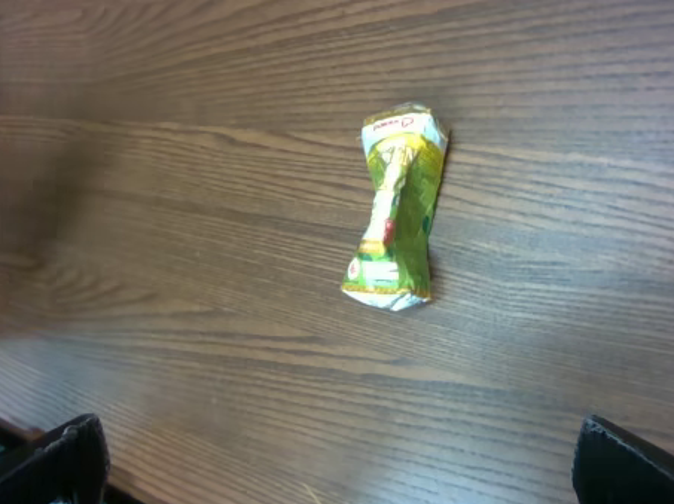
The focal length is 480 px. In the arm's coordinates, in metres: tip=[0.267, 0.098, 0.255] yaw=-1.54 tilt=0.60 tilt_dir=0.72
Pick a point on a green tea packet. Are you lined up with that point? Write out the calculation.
Green tea packet: at (387, 281)
Going straight down, the gripper lands at: (489, 325)
Error right in the picture ≈ -0.056 m
Error up in the picture ≈ 0.030 m
Picture right, in the arm's axes = (cos(yaw), sin(yaw)) = (cos(-1.54), sin(-1.54)) = (0.031, -1.000)
Picture up, in the arm's axes = (-sin(yaw), cos(yaw)) = (1.000, 0.031)
Move = error right · picture right + error up · picture up = -0.056 · (0.031, -1.000) + 0.030 · (1.000, 0.031) = (0.028, 0.057) m
Goal = tip + move = (0.267, 0.098) + (0.028, 0.057) = (0.295, 0.155) m
Distance to move = √(0.028² + 0.057²) = 0.064 m
Lined up (within 0.02 m)? 0.064 ≥ 0.02, so no
